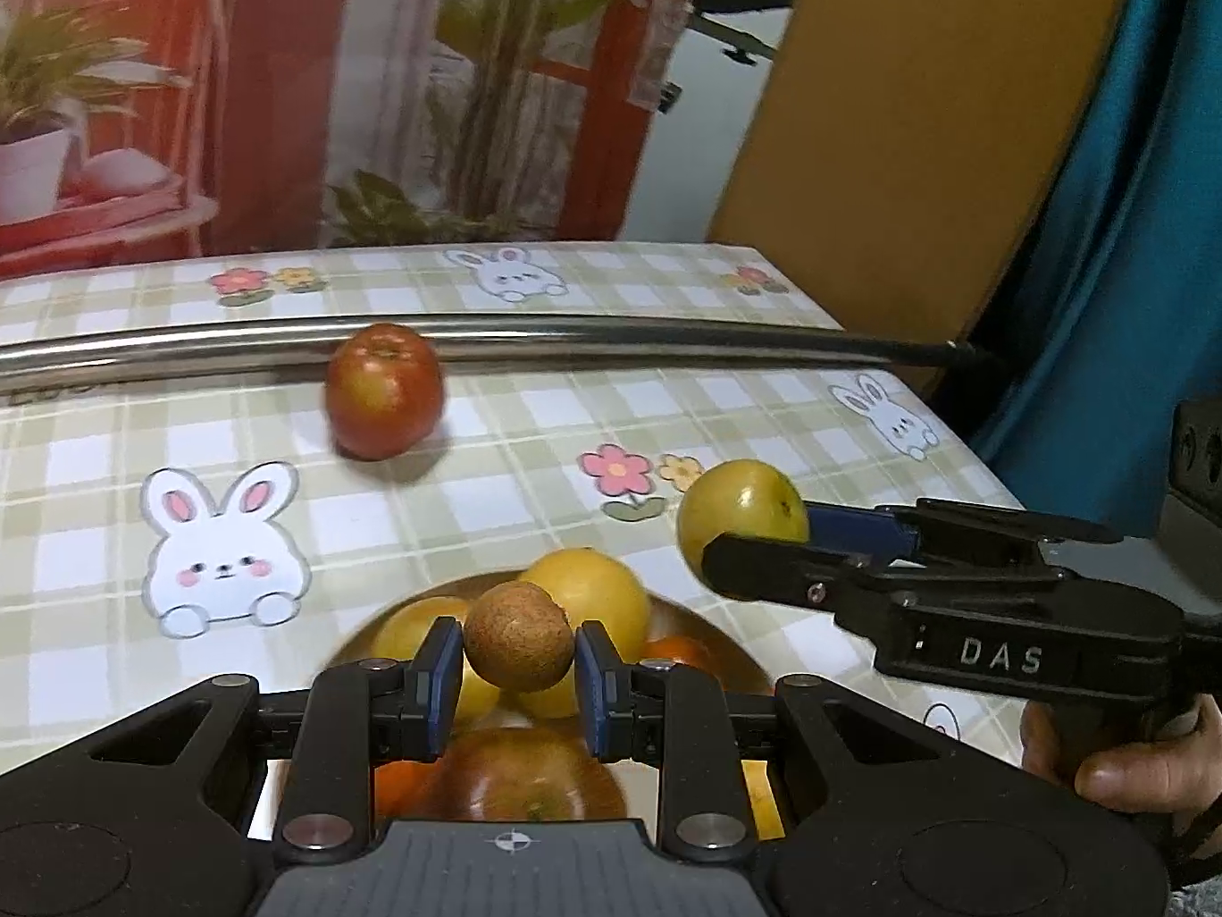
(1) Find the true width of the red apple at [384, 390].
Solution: approximately 5.6 cm
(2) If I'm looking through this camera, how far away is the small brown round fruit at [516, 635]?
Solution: approximately 13.5 cm
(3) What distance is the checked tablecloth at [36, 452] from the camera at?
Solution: approximately 27.1 cm
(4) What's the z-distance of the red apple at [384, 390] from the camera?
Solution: approximately 29.2 cm
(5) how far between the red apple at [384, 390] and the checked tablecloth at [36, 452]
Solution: approximately 18.3 cm
